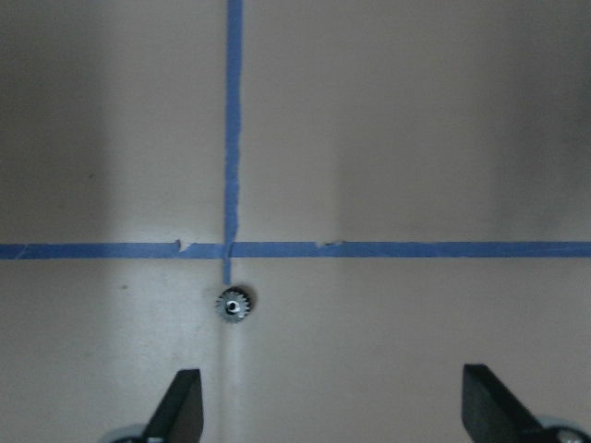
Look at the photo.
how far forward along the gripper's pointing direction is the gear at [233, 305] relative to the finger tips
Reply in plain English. Counting only the direction the gripper points, the gear at [233, 305] is ahead of the jaw tips by 118 millimeters.
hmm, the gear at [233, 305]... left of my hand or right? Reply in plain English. In the photo, the gear at [233, 305] is found to the left of the gripper.
